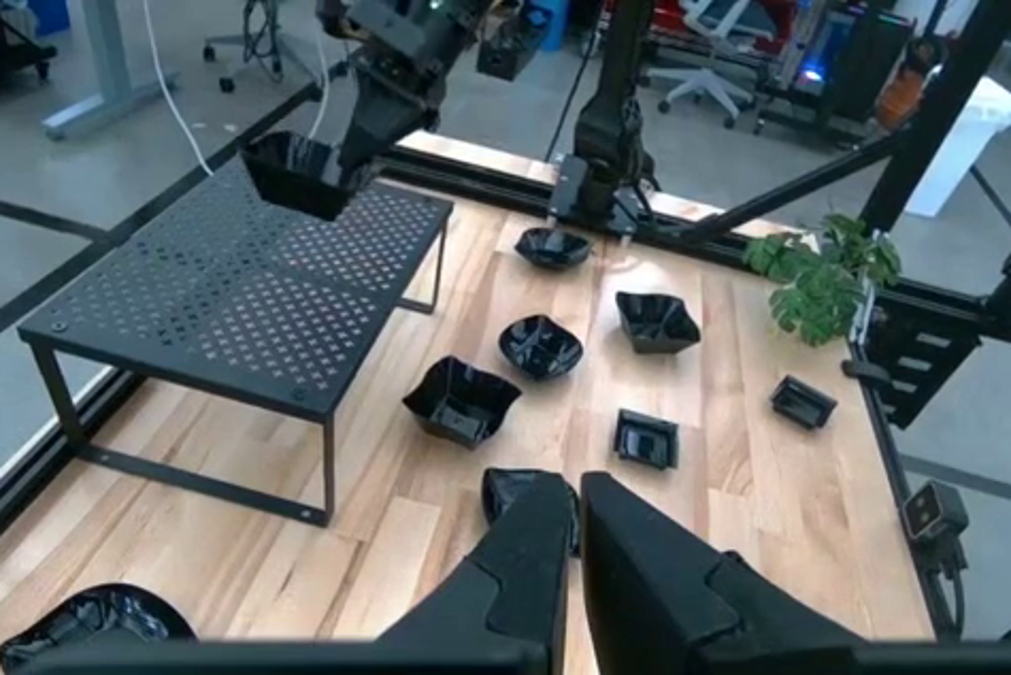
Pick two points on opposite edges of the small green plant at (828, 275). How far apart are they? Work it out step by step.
True size ≈ 16.7 cm
Edge pixels: (770, 299), (895, 249)
Size in pixels = √((895 − 770)² + (299 − 249)²) = 135 px
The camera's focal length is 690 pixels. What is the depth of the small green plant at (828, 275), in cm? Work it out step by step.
Distance from the camera = focal length × true size / size in pixels = 690 × 16.7 / 135 = 85.4 cm
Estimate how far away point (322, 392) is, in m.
0.453
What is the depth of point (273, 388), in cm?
44.8
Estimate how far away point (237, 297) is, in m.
0.508
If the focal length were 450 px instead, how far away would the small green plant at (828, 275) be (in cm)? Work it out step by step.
Distance from the camera = focal length × true size / size in pixels = 450 × 16.7 / 135 = 55.7 cm
